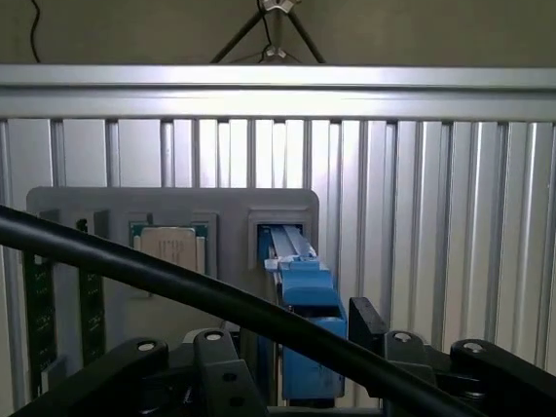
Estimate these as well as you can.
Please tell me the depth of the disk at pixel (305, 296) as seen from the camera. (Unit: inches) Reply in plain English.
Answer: The estimated depth of the disk at pixel (305, 296) from the camera is 4 in.
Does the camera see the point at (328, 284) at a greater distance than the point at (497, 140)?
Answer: no
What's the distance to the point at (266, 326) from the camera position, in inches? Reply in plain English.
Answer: The point at (266, 326) sits 3 in from the camera.
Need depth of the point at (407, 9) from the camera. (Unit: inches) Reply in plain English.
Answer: The camera sees the point at (407, 9) at a depth of 44 in.
